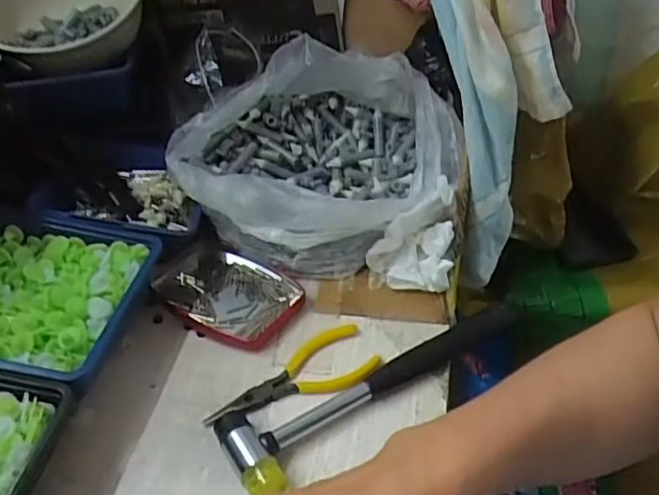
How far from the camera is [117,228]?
505mm

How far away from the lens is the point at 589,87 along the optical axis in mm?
736

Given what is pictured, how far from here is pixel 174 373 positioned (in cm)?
45.5

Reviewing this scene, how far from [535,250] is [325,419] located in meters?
0.325

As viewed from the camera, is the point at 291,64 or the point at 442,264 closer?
the point at 442,264

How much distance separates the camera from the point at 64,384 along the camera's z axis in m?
0.386

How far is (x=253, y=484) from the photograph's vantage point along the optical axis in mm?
370

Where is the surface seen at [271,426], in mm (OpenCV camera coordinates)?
(-38, 118, 411)

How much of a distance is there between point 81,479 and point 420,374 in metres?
0.235

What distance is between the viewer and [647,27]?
0.752 meters

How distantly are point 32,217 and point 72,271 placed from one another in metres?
0.067

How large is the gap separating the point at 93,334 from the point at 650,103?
1.885 feet

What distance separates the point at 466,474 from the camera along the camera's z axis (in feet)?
0.811

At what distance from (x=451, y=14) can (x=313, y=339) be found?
0.917ft

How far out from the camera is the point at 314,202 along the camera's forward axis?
48.6 centimetres

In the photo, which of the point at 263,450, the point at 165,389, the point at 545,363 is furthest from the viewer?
the point at 165,389

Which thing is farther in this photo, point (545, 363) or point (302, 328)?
point (302, 328)

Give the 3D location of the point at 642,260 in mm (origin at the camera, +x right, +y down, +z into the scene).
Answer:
(314, 13, 620)

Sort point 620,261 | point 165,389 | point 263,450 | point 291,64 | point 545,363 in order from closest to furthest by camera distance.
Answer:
point 545,363
point 263,450
point 165,389
point 291,64
point 620,261

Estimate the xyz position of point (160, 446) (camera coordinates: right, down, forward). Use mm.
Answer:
(-113, 133, 415)

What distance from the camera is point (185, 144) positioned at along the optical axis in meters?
0.561

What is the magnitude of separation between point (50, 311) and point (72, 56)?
0.247 m

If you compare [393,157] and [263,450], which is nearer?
[263,450]
